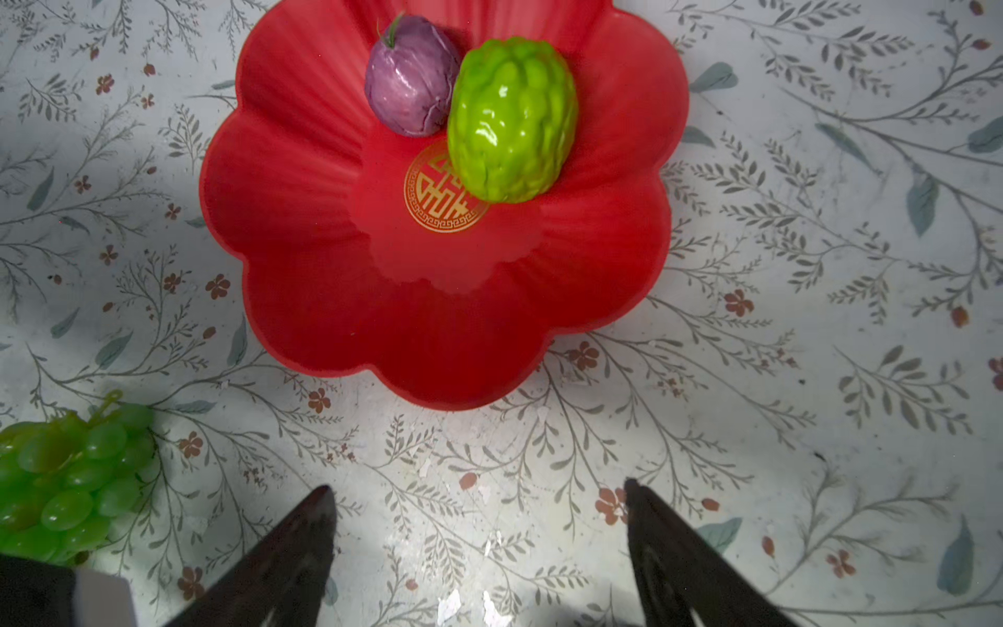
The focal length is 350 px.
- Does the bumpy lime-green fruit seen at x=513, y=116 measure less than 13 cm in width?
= yep
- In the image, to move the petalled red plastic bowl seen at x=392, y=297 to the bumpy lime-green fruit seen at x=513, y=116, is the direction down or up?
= up
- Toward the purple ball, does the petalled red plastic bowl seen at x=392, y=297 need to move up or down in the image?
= up
